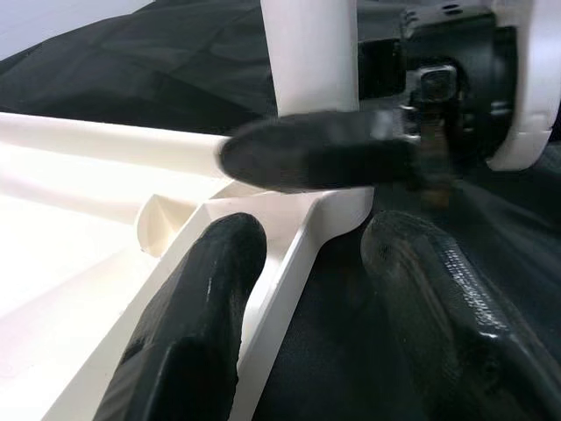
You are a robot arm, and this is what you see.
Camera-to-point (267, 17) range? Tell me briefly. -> I'd estimate 11cm.
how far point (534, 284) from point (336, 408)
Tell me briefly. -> Best guess: 8cm.
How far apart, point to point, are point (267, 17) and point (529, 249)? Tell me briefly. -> ~13cm
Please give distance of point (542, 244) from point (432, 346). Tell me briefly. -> About 11cm, straight-line.
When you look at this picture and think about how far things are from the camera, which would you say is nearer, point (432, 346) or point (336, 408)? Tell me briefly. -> Point (432, 346) is nearer.
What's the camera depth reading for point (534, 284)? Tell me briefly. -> It's 13cm away.
